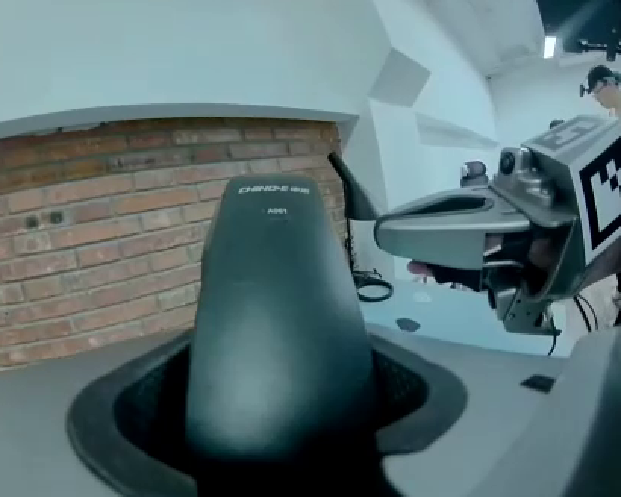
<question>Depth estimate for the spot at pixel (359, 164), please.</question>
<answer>Roughly 0.937 metres.</answer>
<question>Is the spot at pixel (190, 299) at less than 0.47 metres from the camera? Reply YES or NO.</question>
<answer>NO.</answer>
